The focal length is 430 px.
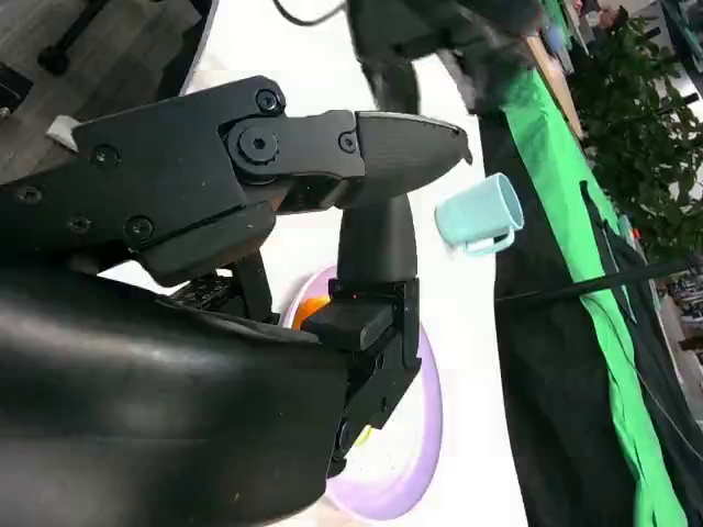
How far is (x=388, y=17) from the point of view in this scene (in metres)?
0.18

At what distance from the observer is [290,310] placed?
274 mm

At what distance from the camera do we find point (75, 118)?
804mm

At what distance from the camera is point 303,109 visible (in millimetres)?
375
